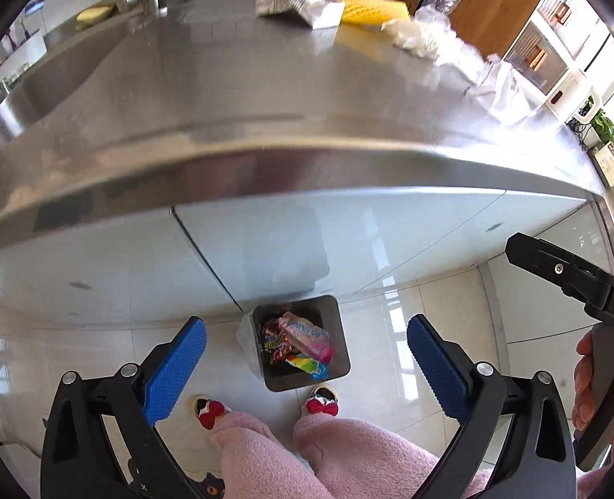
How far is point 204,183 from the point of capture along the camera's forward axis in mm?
110

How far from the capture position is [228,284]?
39.7 cm

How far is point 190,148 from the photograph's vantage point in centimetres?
9.4

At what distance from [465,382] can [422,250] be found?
436mm

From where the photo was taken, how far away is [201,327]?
105 millimetres

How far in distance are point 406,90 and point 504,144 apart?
0.11 meters

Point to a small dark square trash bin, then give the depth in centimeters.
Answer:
(338,332), 56.2 centimeters

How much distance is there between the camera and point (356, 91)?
129 millimetres

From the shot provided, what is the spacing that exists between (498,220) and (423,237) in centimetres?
18.7

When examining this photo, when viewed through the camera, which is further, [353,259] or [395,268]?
[395,268]

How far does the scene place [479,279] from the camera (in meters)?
1.09

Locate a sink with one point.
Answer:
(47, 78)

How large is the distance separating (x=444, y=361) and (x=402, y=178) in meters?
0.11

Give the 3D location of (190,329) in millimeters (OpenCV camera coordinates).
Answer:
(-50, 35, 95)

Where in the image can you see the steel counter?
(267,109)

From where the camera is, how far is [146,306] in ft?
1.57

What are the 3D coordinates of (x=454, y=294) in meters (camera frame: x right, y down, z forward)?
(0.710, 0.217, 1.026)

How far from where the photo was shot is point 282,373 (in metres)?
0.58

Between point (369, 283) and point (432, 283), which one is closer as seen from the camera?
point (369, 283)

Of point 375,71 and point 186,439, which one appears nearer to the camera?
point 375,71
